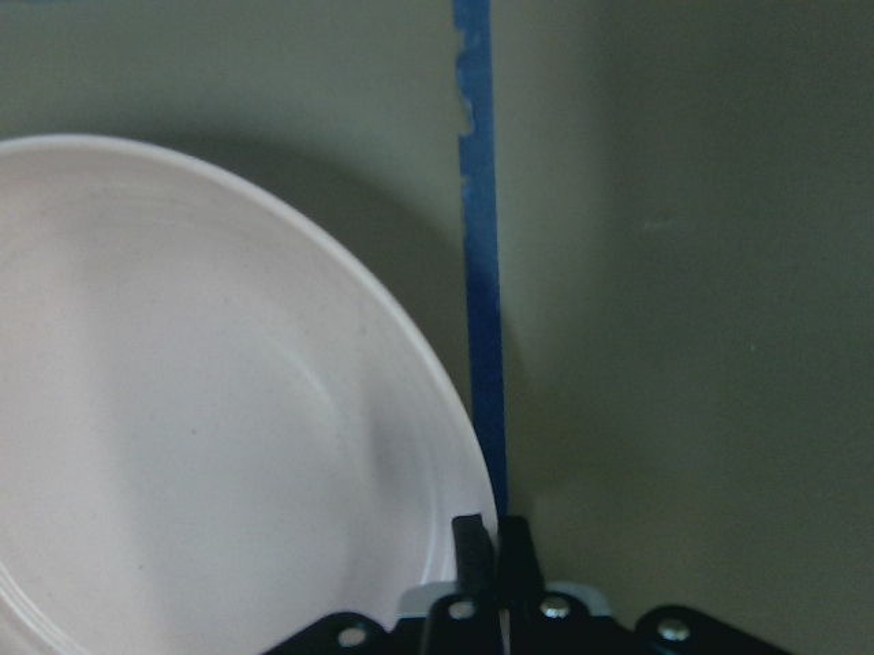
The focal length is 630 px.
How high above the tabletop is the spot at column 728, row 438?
0.0 in

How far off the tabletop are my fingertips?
1.6 in

